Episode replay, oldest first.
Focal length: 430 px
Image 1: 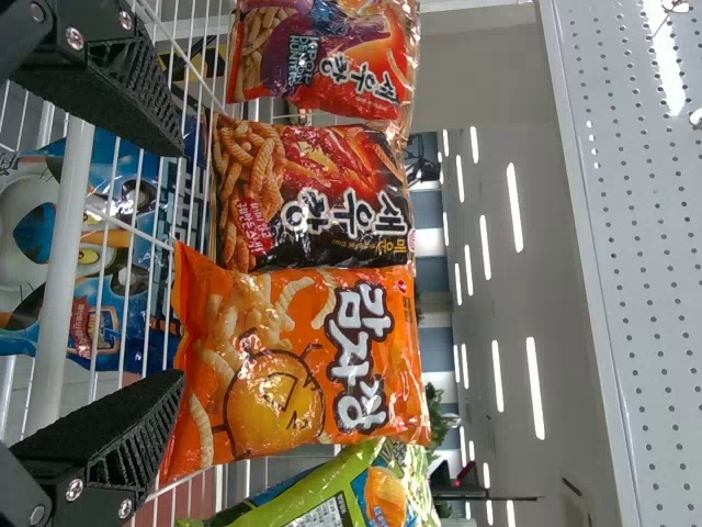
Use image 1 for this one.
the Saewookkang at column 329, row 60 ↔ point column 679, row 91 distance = 36.7 cm.
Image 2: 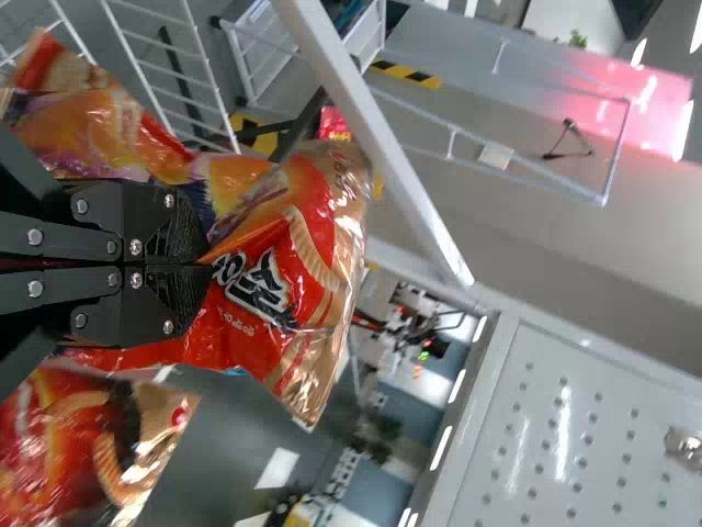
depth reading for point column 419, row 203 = 28.7 cm.
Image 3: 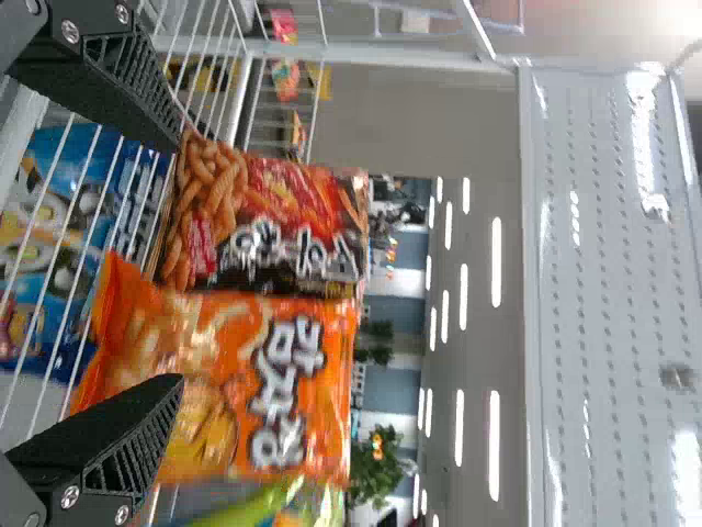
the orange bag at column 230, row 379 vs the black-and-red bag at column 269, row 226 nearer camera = The orange bag.
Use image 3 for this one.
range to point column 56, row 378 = 36.9 cm.
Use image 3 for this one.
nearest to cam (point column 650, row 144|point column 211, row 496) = Point column 211, row 496.
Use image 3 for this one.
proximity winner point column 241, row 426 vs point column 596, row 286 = Point column 241, row 426.
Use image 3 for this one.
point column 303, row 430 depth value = 34.2 cm.
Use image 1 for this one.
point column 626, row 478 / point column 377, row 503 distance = 21.9 cm.
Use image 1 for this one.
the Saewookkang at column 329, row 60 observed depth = 43.9 cm.
